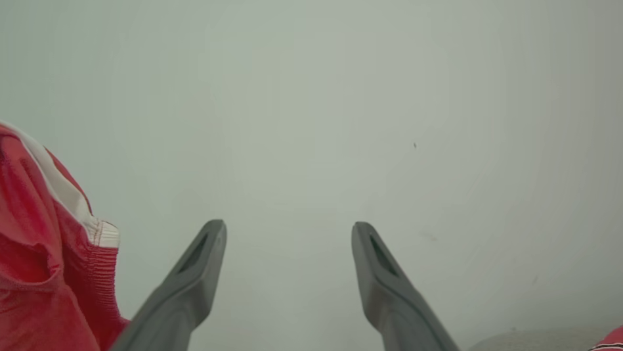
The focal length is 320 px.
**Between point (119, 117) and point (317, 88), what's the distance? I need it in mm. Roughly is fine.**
395

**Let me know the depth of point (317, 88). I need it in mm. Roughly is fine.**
554

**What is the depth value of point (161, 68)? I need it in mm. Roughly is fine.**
591

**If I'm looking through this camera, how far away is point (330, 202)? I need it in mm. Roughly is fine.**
573

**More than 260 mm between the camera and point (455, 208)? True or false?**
true

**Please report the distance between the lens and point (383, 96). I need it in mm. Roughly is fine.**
539

